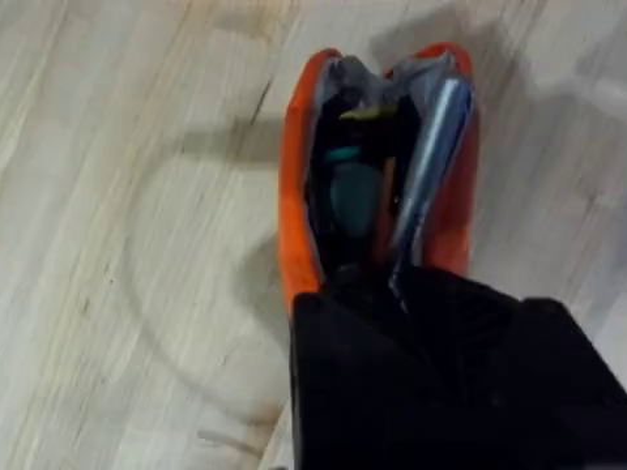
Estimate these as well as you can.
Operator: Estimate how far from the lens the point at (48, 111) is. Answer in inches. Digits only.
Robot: 11.7
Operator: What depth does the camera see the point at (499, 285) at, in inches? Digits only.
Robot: 11.9
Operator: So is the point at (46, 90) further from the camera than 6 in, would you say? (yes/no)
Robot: yes
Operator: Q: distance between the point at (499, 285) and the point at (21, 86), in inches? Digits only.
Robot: 12.9
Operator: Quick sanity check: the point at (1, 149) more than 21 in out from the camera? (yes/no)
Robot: no
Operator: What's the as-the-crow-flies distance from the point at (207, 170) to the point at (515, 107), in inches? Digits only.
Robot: 7.6
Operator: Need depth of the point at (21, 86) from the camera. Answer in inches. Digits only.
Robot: 11.7
